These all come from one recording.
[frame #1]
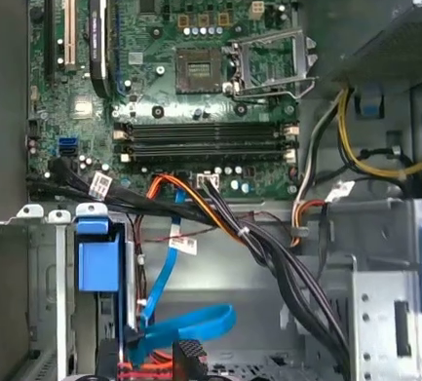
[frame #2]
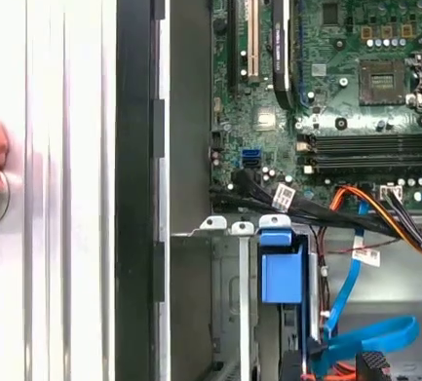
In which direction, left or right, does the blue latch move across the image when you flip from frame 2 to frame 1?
left

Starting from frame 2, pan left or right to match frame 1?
right

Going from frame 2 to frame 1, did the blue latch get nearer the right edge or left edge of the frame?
left edge

